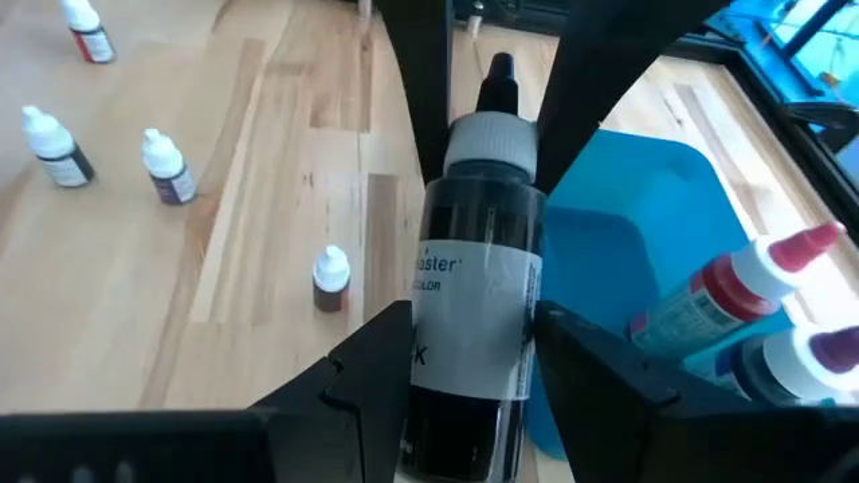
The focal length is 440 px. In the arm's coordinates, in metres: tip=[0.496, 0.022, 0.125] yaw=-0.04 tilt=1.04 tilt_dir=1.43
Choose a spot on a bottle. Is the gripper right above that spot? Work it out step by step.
Bottle: at (67, 165)
Spot straight below the gripper: (480, 316)
Offset right in the image ~ -0.198 m
Offset up in the image ~ 0.125 m
Image right, in the arm's axes = (cos(yaw), sin(yaw)) = (cos(-0.04), sin(-0.04)) = (0.999, -0.040)
Image up, in the arm's axes = (-sin(yaw), cos(yaw)) = (0.040, 0.999)
Move = offset right * image right + offset up * image up = -0.198 * (0.999, -0.040) + 0.125 * (0.040, 0.999) = (-0.193, 0.133) m
Goal = tip + move = (0.496, 0.022) + (-0.193, 0.133) = (0.303, 0.155) m
Length of the move = sqrt((-0.193)**2 + 0.133**2) = 0.234 m
Lined up (within 0.02 m)? 0.234 >= 0.02, so no
